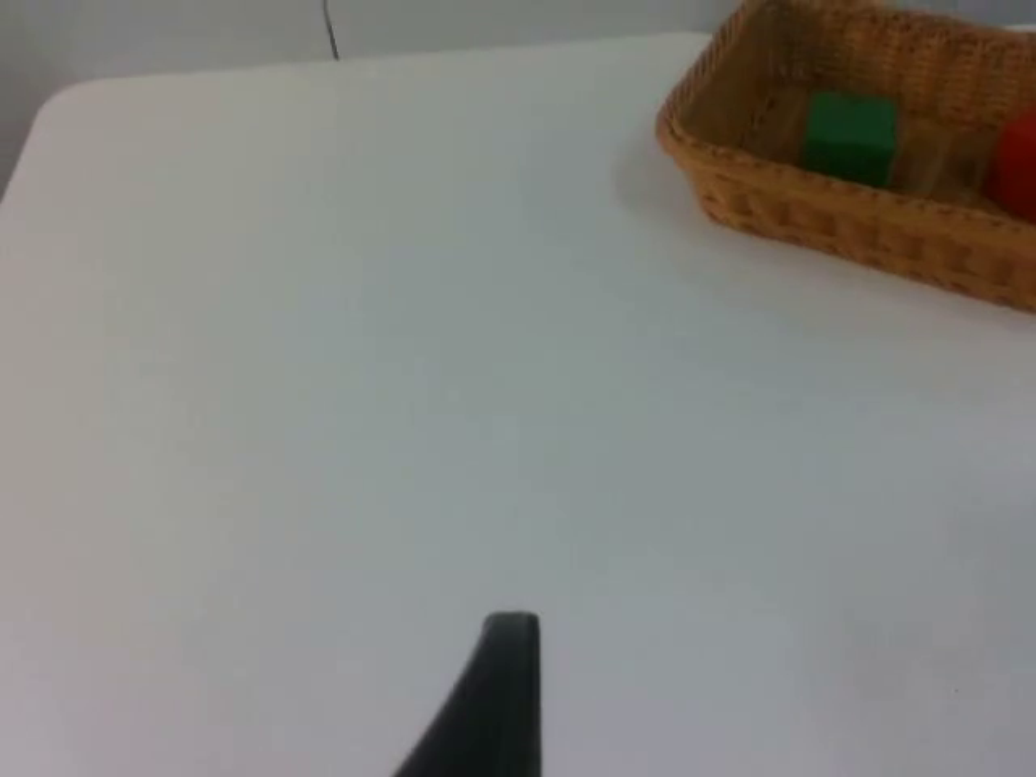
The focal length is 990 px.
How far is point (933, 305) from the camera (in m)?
0.554
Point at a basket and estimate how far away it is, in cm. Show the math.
Pixel: (842, 219)
Opposite edges: (669, 95), (1002, 166)
Apparent size = sqrt((1002 - 669)^2 + (166 - 95)^2) = 340 px
Actual size ≈ 19.4 cm
Distance from the camera = focal length * actual size / apparent size = 990 * 19.4 / 340 = 56.5 cm
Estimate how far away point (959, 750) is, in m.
0.395
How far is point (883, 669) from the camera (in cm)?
41.8
